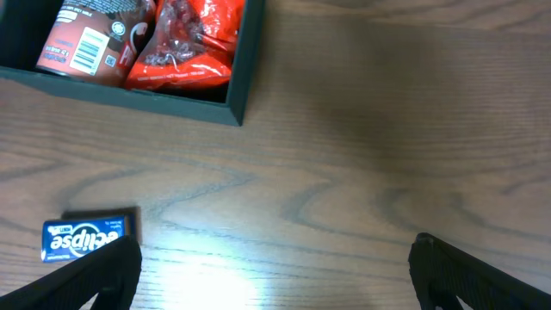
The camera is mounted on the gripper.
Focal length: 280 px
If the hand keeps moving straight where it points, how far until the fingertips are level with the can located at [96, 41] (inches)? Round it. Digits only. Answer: 7
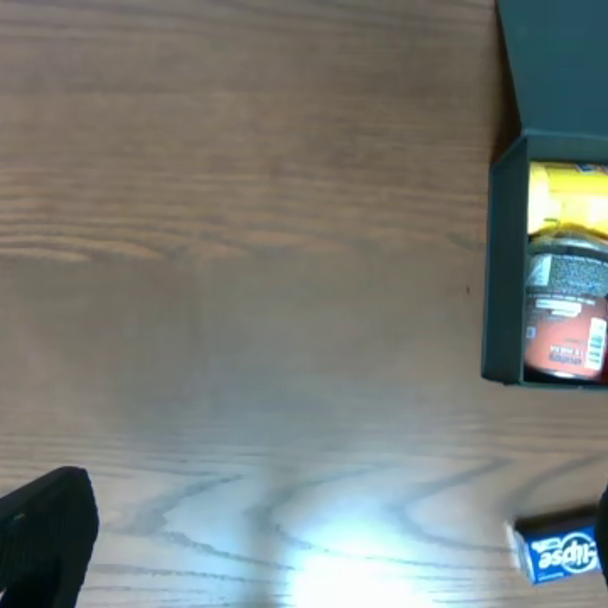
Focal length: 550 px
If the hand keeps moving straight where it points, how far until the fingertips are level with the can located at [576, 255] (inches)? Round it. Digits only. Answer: 12
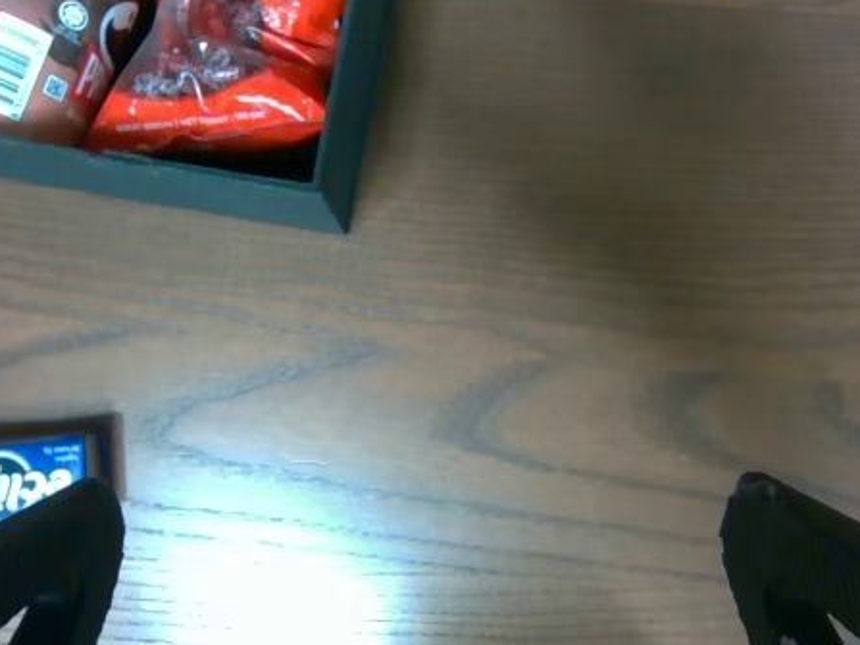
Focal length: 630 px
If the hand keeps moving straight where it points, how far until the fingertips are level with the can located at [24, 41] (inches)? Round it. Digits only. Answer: 7
